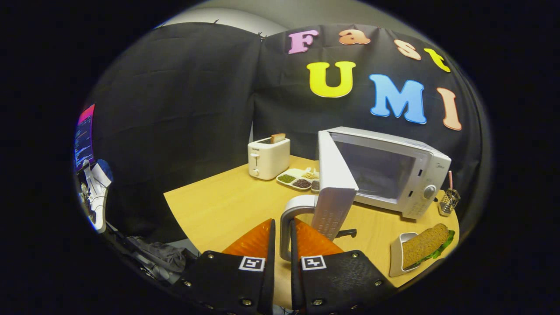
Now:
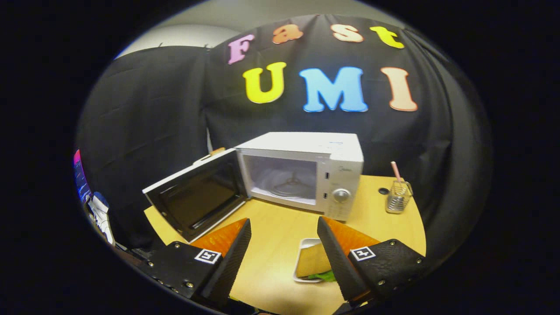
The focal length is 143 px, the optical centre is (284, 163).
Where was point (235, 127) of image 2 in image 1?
[290, 118]
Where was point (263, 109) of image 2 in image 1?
[323, 104]
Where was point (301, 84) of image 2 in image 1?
[369, 87]
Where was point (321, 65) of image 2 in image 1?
[389, 73]
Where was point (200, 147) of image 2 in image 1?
[243, 132]
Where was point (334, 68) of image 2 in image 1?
[400, 78]
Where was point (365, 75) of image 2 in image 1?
[425, 91]
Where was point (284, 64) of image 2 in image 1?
[354, 64]
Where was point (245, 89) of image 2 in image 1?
[308, 80]
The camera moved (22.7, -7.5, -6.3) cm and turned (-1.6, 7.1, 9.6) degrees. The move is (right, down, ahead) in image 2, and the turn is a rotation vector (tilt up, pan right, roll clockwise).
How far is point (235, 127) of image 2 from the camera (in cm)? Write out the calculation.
Match in image 1: (290, 118)
Lens distortion: too large to triangulate
Estimated depth ≈ 101.0 cm
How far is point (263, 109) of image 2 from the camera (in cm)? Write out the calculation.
Match in image 1: (323, 104)
Lens distortion: too large to triangulate
Estimated depth ≈ 85.9 cm
